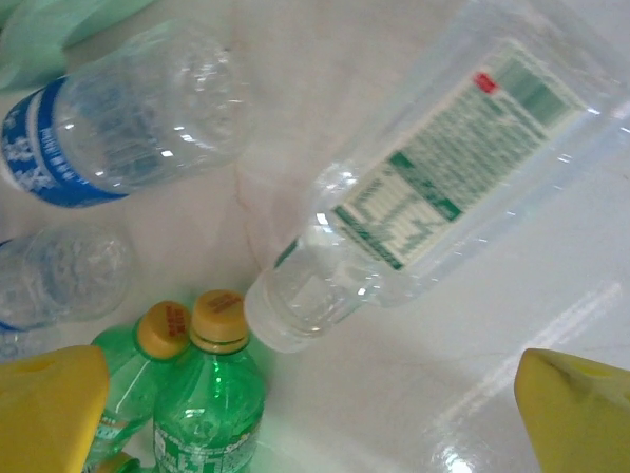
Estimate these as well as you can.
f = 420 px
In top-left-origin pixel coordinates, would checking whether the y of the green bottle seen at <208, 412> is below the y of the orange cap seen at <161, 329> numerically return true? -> No
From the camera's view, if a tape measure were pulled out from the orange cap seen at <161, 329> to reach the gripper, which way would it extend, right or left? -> Right
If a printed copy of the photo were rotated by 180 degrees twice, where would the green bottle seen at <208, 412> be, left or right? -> Left
